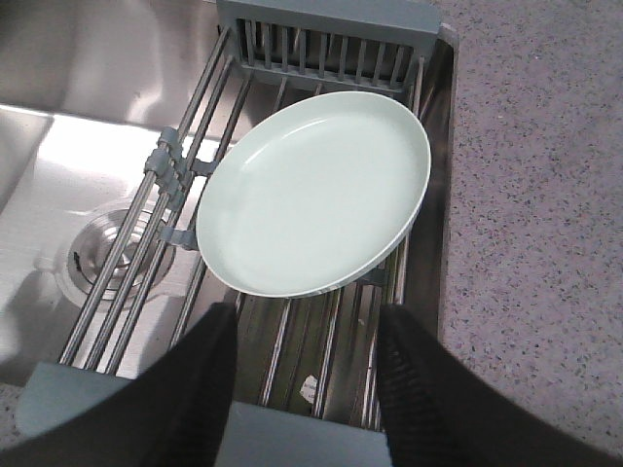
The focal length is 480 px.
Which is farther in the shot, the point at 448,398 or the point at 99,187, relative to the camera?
the point at 99,187

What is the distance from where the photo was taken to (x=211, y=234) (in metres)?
0.35

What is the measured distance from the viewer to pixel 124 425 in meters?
0.07

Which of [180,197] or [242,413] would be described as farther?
[180,197]

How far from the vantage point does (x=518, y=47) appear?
0.40 m

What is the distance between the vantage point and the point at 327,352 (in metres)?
0.31

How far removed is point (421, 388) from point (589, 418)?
0.21 meters

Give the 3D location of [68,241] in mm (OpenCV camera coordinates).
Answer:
(-252, 25, 498)

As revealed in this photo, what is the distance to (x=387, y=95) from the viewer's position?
455 millimetres

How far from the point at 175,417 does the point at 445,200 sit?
27.6 centimetres

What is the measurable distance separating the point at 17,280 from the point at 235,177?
0.24m

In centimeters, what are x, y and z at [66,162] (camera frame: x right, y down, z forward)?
(-26.8, -6.0, 52.5)

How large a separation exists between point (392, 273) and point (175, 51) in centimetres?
31.9

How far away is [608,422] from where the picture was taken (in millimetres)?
244

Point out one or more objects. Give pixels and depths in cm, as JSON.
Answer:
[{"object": "drying rack", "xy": [325, 367], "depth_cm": 30.5}]

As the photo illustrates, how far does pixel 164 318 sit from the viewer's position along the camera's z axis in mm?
457

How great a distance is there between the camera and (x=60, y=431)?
0.209 ft

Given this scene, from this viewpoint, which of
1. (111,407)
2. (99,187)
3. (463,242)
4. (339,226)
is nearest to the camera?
(111,407)
